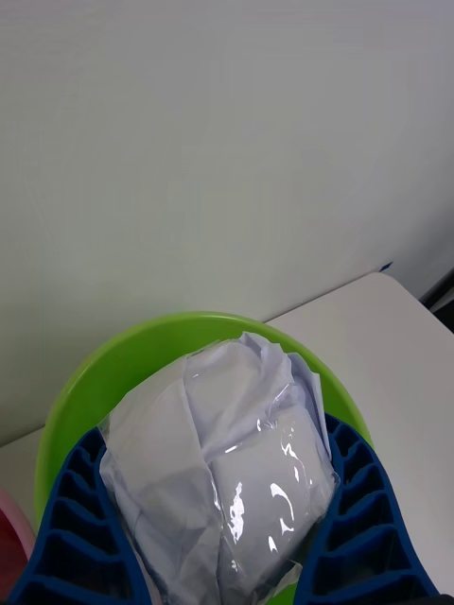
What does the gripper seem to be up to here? It seems to be either dropping a wrapped white bundle into a round container or lifting it out.
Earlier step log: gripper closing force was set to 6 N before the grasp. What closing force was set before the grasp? 6 N
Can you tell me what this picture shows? A blue ribbed gripper holds a crumpled white bundle wrapped in clear plastic over a round green container, beside a pale wall and a white surface.
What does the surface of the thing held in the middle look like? It looks crumpled and white, with a shiny clear plastic layer catching the light.
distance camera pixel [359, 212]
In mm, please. 444
